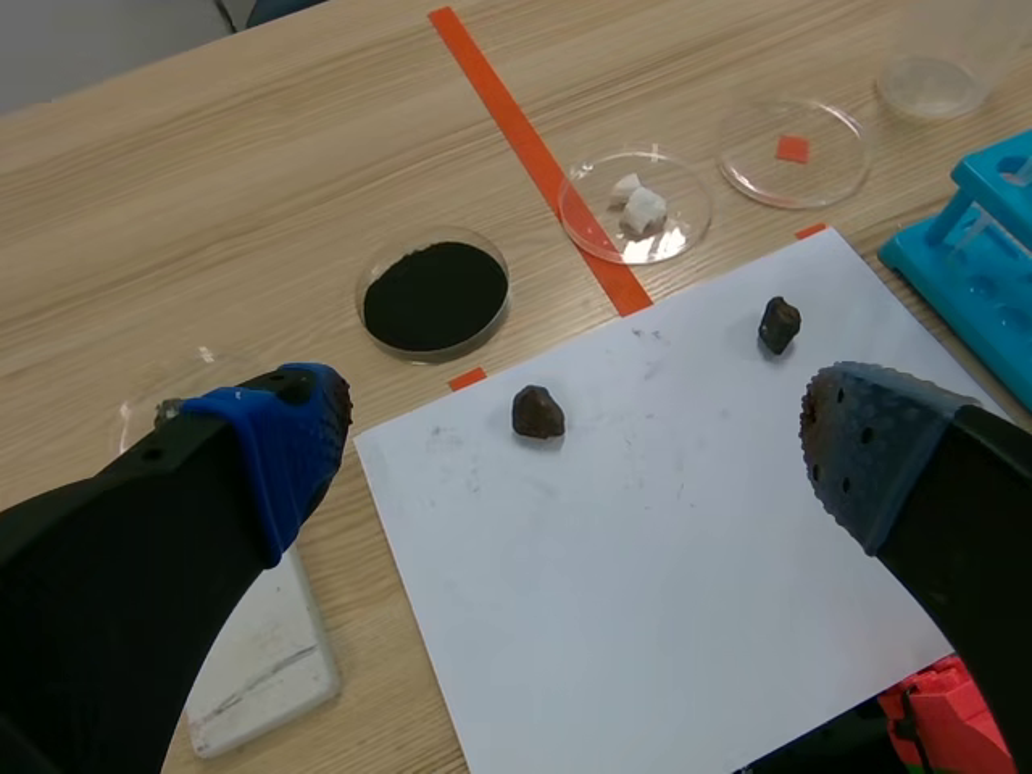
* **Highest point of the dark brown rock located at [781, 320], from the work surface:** 2.2 centimeters
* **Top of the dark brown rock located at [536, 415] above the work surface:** 2.1 centimeters
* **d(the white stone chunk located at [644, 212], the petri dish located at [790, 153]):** 11.3 centimeters
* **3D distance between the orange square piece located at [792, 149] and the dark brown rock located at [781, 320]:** 15.0 centimeters
